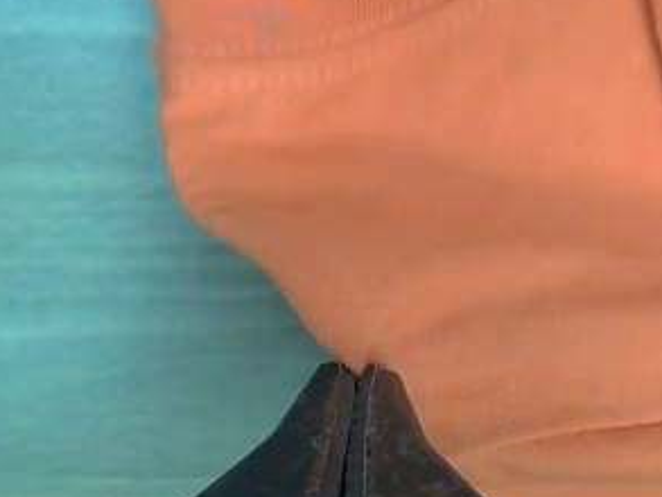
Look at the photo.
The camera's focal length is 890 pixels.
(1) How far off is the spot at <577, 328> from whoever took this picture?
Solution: About 20.8 cm.
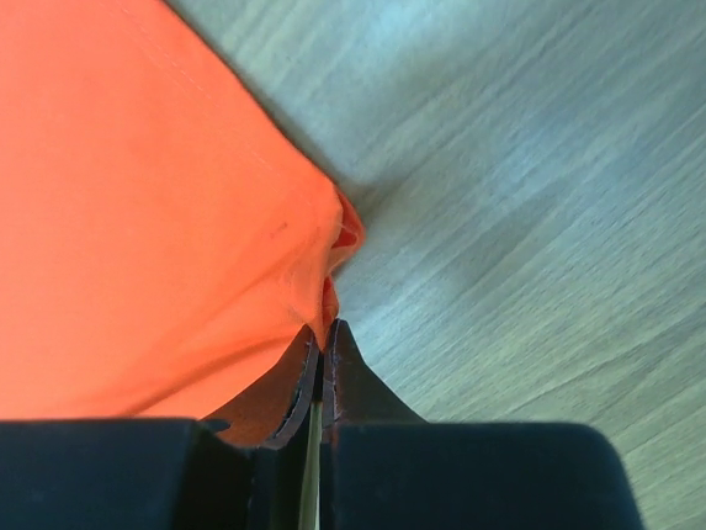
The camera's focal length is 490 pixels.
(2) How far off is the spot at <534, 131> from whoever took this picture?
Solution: About 16.9 cm.
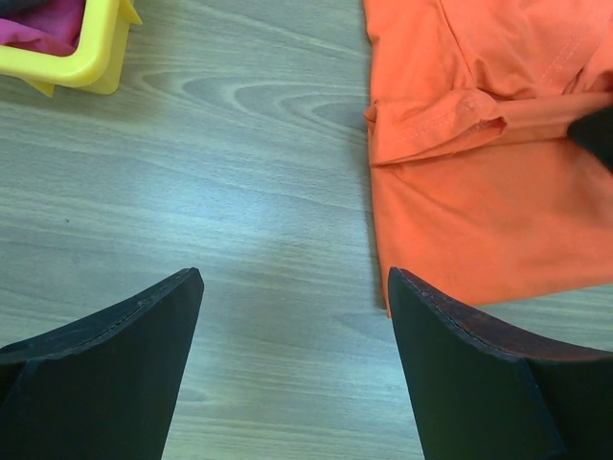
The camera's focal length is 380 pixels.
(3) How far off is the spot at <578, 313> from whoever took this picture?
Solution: About 28.9 cm.
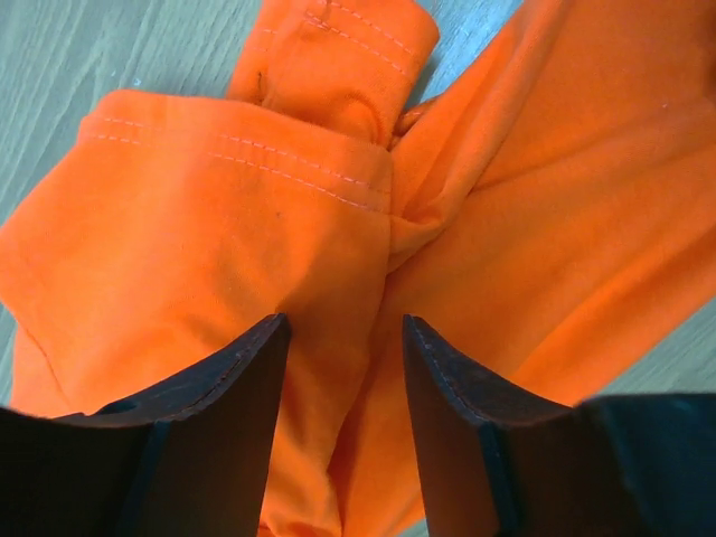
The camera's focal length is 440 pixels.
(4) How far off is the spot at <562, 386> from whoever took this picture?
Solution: About 15.5 cm.
